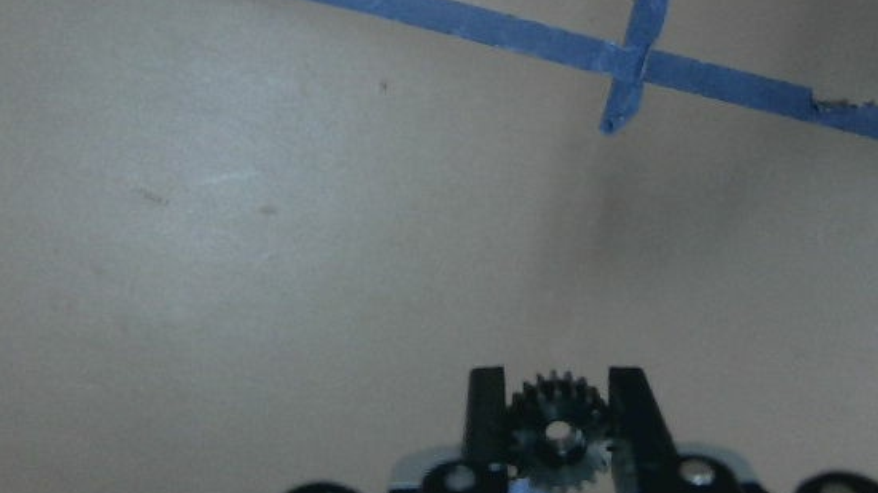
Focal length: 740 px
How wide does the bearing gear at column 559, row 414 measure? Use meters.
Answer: 0.018 meters
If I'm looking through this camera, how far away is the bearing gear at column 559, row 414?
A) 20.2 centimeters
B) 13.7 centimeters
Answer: B
